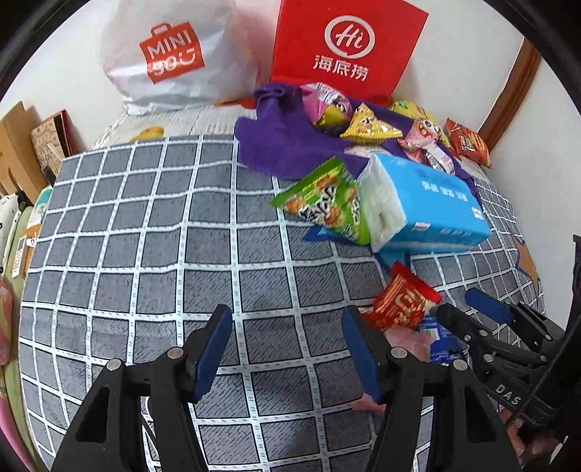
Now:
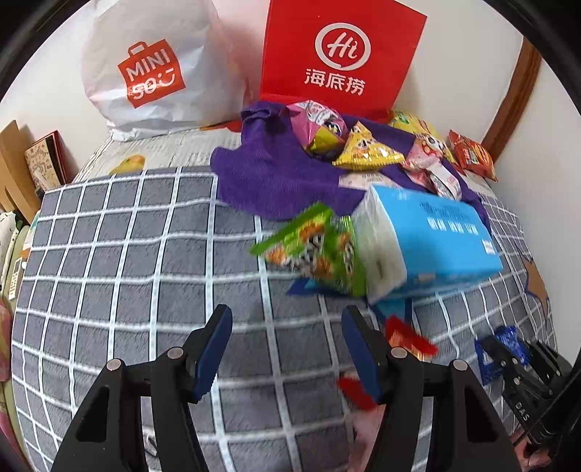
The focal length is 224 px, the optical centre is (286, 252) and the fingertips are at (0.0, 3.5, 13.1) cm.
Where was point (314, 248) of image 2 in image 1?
[328, 197]
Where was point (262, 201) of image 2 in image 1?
[279, 164]
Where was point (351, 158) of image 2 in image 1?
[356, 132]
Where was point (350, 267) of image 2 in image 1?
[357, 218]
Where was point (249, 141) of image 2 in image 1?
[265, 115]
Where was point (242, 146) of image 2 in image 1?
[260, 118]
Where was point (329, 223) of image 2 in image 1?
[341, 175]
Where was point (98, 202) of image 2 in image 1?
[121, 164]
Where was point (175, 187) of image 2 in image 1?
[198, 151]
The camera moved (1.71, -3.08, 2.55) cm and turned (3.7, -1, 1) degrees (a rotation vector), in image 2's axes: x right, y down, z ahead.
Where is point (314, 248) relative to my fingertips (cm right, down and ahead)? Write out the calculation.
Match in image 1: (328, 197)
Lens distortion: small
Without the rotation = (328, 197) rotated by (-3.7, 1, -1) degrees = (331, 211)
Shift in y = 211 - 248 = -37 px
Pixels from centre = 211 - 252 = -41 px
Depth = (focal length * move down - pixels from centre * move ahead) / shift = (224 * (-3.08) - (-41) * 2.55) / (-37) = (-689.92 - (-104.55)) / (-37) = -585.37 / (-37) = 15.8 cm
Right of the camera = (x - centre x) * depth / focal length = (314 - 286) * 15.8 / 224 = 2.0 cm
Down from the camera = (y - centre y) * depth / focal length = (248 - 252) * 15.8 / 224 = -0.3 cm
From the fingertips = (right, down, depth) - fingertips = (2.0, -0.3, 15.8) - (0.0, 3.5, 13.1) = (2.0, -3.8, 2.7) cm
If I closed now, would that point be between the fingertips? no
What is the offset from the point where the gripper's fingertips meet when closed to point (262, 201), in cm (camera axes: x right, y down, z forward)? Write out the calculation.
Match in image 1: (279, 164)
Lens distortion: too large to triangulate
Depth ≈ 18.6 cm
Right of the camera = (x - centre x) * depth / focal length = (262 - 286) * 18.6 / 224 = -2.0 cm
Down from the camera = (y - centre y) * depth / focal length = (201 - 252) * 18.6 / 224 = -4.2 cm
From the fingertips = (right, down, depth) - fingertips = (-2.0, -4.2, 18.6) - (0.0, 3.5, 13.1) = (-2.0, -7.7, 5.5) cm
If I closed now, would that point be between the fingertips? no
